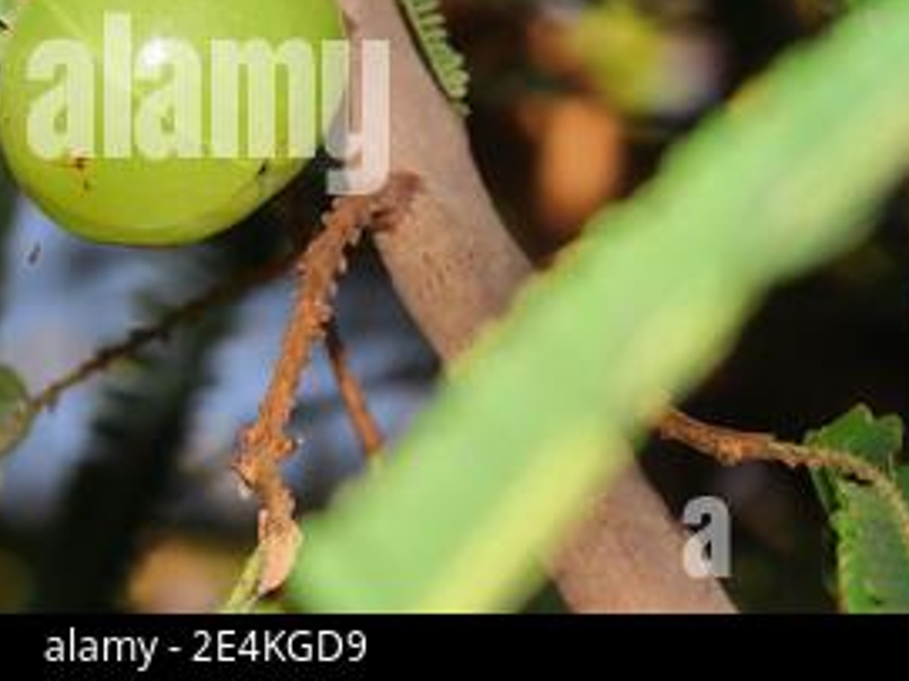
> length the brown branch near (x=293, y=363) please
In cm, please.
3.9 centimeters
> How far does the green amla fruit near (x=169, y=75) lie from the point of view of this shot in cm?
29.6 centimeters
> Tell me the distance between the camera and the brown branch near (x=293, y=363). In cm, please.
29.6 centimeters
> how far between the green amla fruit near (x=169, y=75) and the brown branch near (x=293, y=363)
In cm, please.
2.8 centimeters
